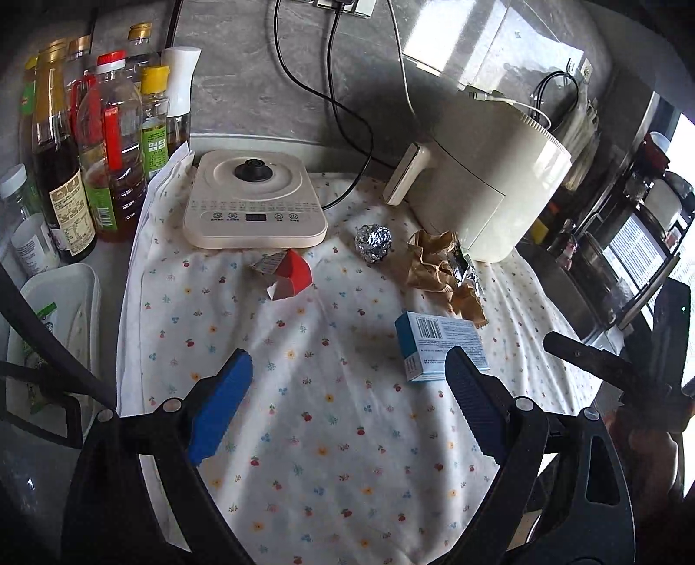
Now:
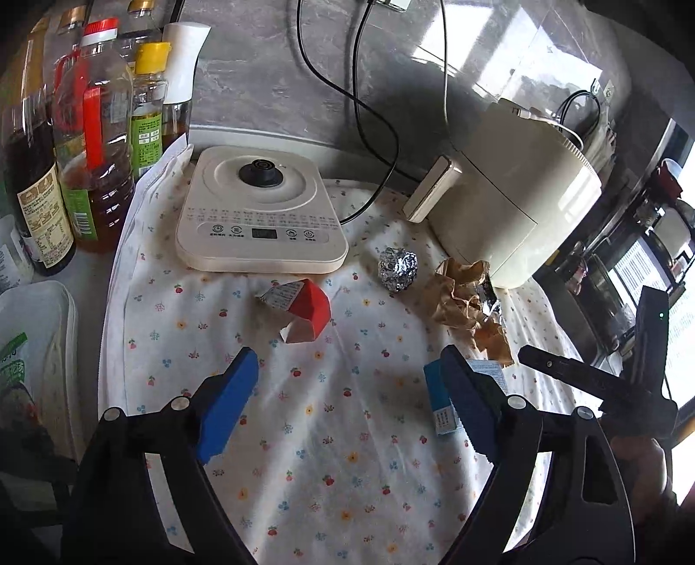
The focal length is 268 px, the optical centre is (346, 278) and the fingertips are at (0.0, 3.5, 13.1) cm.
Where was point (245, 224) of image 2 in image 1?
[240, 210]
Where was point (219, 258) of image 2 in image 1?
[218, 238]
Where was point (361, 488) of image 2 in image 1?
[337, 427]
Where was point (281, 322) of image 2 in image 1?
[268, 283]
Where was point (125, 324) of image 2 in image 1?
[142, 291]
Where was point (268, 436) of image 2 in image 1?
[253, 372]
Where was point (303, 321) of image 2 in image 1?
[285, 279]
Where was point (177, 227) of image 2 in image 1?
[184, 216]
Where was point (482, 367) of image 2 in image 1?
[455, 326]
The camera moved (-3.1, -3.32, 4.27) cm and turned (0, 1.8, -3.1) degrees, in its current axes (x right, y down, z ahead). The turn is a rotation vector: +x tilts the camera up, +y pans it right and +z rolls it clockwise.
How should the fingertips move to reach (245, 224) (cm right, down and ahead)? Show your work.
Same point in image 1: (240, 210)
Lens distortion: too large to triangulate
Estimated depth ≈ 24.2 cm
Right of the camera ≈ -9.8 cm
Down from the camera ≈ -5.3 cm
From the fingertips = (right, down, depth) - fingertips = (-9.8, -5.3, 24.2) - (0.0, 3.5, 13.1) = (-9.8, -8.8, 11.1) cm
Is that point where the fingertips would close? no
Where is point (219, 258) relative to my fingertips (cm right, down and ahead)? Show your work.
Same point in image 1: (218, 238)
Lens distortion: too large to triangulate
Estimated depth ≈ 20.6 cm
Right of the camera ≈ -10.7 cm
Down from the camera ≈ -1.6 cm
From the fingertips = (right, down, depth) - fingertips = (-10.7, -1.6, 20.6) - (0.0, 3.5, 13.1) = (-10.7, -5.1, 7.5) cm
Is that point where the fingertips would close? no
